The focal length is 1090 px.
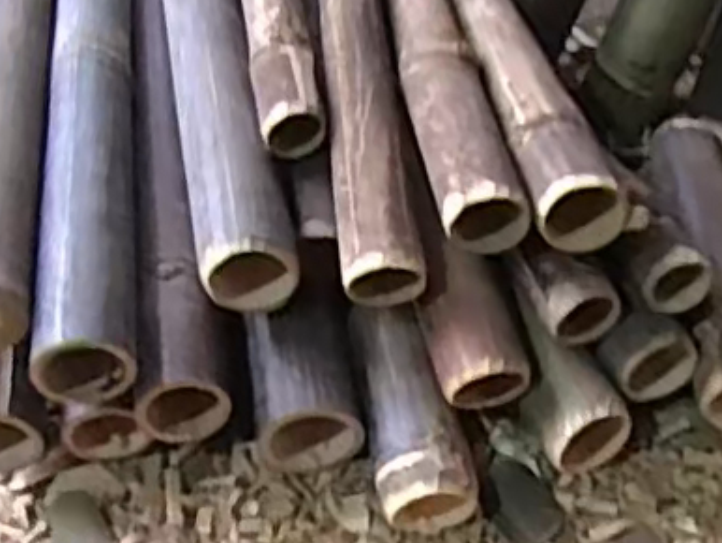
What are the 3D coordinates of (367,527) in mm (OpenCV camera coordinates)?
(4, 159, 691)

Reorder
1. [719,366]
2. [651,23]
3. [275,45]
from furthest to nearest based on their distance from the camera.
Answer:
[651,23] → [275,45] → [719,366]

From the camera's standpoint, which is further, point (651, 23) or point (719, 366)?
point (651, 23)

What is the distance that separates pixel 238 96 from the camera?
766 mm

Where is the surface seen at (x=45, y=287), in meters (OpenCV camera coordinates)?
(-0.192, 0.009, 0.659)

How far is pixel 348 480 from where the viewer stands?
71.0 cm

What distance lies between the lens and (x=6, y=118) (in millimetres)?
758

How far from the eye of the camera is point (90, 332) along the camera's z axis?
626mm

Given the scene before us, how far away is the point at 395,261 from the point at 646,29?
34.2 centimetres

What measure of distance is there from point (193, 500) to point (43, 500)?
0.335 feet

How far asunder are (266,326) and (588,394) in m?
0.21

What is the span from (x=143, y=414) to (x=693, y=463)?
0.35 m

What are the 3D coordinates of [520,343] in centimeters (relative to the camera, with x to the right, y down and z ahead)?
(10.0, 4.5, 69.2)

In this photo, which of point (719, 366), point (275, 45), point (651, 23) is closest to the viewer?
point (719, 366)

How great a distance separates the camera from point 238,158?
718 mm

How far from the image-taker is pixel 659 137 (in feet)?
2.84

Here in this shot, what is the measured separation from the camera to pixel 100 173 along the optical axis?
2.413ft

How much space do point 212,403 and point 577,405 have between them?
0.737ft

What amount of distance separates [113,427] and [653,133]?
49.0 cm

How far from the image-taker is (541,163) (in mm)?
664

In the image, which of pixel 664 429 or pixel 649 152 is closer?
pixel 664 429

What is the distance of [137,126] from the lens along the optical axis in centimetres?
82.1

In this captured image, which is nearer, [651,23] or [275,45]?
[275,45]
